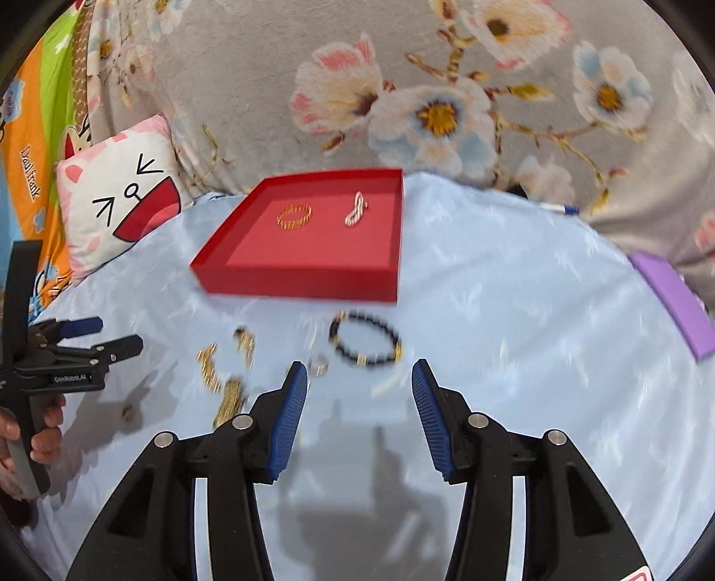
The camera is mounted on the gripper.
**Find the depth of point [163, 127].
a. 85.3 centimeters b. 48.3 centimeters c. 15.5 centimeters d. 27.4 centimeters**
b

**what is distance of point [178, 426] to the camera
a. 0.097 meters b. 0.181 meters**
b

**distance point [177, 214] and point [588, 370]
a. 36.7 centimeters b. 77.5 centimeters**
b

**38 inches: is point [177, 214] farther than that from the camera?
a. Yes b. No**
b

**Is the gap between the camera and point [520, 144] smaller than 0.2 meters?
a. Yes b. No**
b

